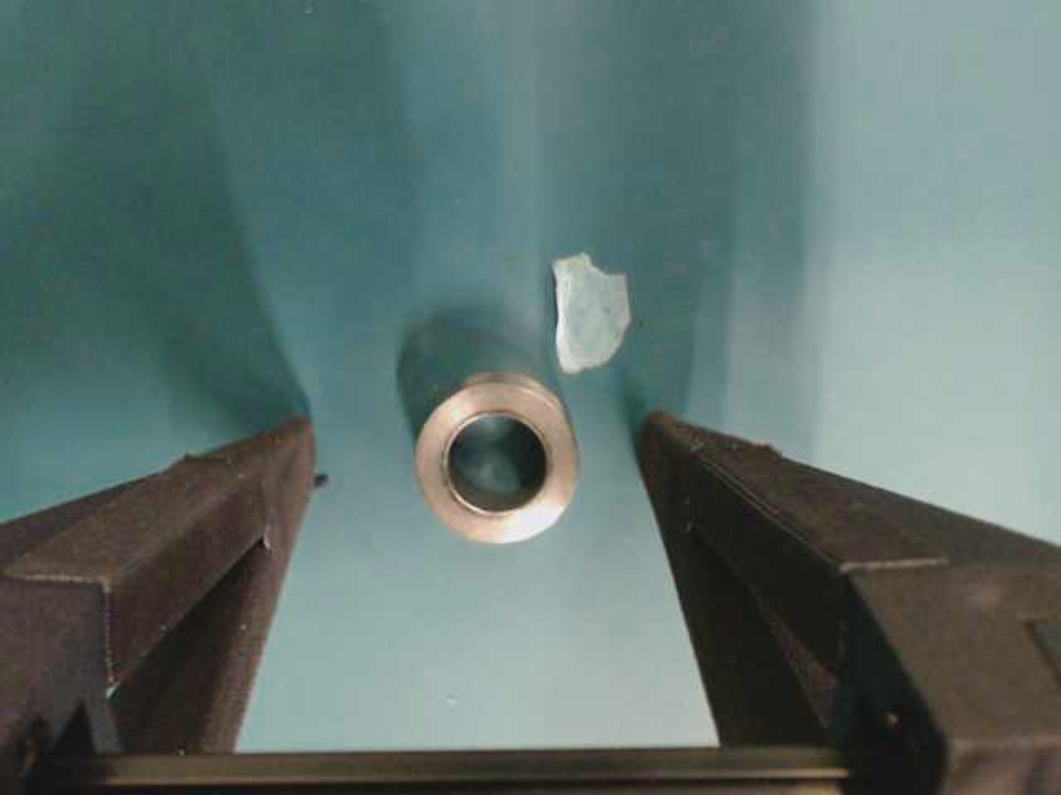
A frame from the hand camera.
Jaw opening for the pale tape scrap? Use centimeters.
1.2 cm

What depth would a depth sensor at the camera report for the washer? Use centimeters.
17.8 cm

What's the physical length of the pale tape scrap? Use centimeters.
1.8 cm

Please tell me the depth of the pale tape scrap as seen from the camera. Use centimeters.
17.4 cm

